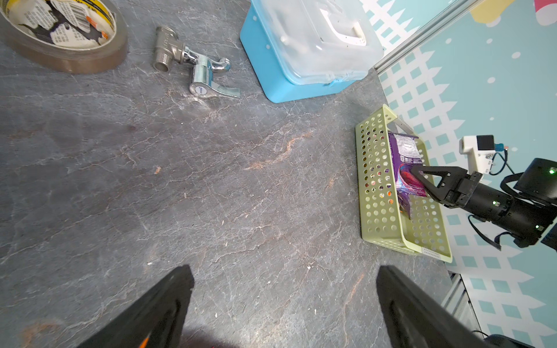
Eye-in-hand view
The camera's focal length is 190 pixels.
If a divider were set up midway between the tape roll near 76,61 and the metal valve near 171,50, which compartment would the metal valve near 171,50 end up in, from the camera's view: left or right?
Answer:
right
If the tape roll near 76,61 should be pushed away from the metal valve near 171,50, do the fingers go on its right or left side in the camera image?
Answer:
right
